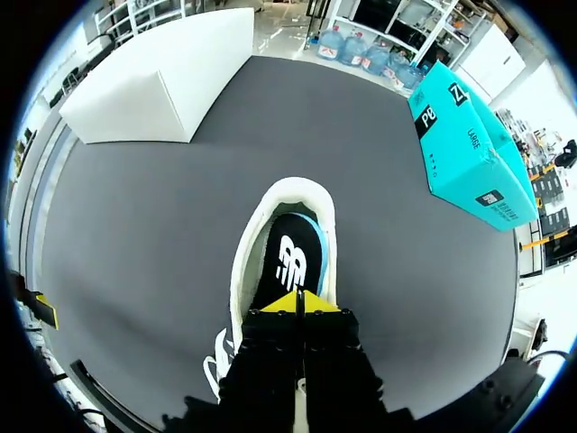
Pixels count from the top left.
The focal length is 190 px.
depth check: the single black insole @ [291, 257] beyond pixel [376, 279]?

no

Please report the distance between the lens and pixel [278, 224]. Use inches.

The camera is 5.4 in from pixel [278, 224].

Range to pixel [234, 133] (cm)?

About 24.7 cm from the camera.

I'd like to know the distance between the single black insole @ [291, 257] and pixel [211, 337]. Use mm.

My estimate is 154 mm.

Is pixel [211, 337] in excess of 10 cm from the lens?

yes

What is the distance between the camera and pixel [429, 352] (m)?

It's roughly 0.207 m from the lens.

